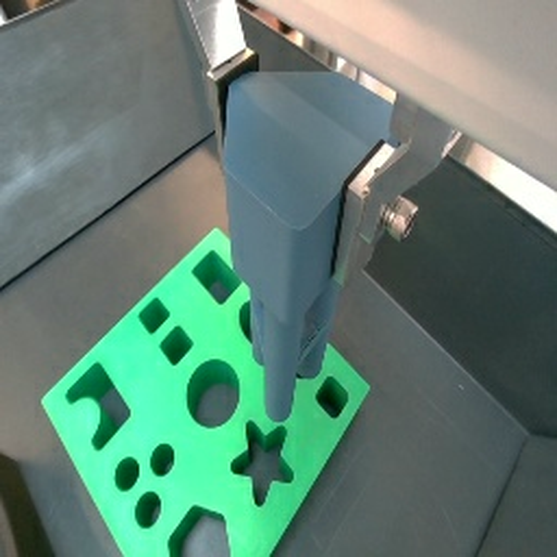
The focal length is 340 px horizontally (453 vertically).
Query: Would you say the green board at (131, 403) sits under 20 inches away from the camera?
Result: yes
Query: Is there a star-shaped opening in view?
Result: Yes, there is.
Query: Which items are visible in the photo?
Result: Metal gripper fingers, a blue-grey pronged block, a green board with cut-outs, grey bin walls and floor
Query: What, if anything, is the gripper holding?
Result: A blue-grey block with prongs
